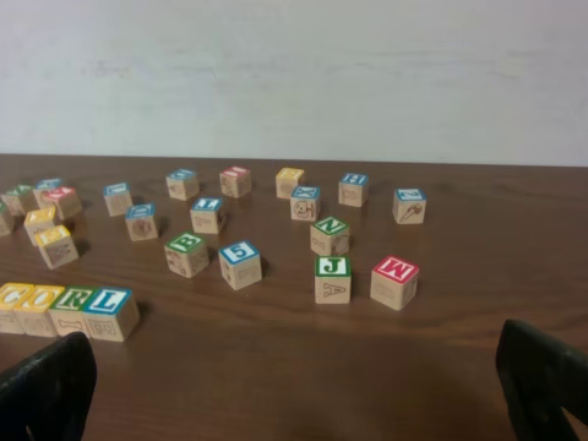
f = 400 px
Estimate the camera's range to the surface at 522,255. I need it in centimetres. That's 39.9cm.
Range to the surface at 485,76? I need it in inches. I'd say 21.3in.
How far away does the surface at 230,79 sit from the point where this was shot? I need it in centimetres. Around 57.3cm.
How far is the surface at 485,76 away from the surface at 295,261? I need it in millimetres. It's about 378mm.
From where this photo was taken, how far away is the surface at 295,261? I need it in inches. The camera is 15.9in from the surface at 295,261.
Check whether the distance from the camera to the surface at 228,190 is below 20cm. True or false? False
